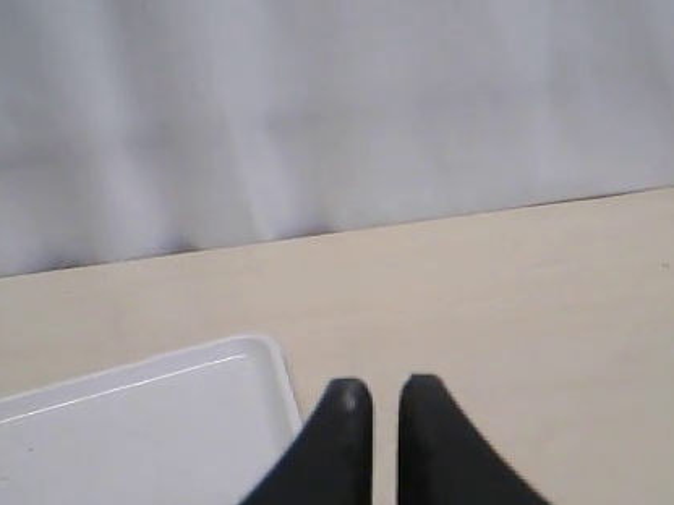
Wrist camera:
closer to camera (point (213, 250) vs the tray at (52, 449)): the tray at (52, 449)
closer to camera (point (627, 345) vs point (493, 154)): point (627, 345)
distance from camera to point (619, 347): 50.1 centimetres
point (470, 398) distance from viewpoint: 47.9 centimetres
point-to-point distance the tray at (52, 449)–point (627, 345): 36.4 centimetres
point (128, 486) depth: 45.7 centimetres
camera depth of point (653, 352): 49.2 centimetres
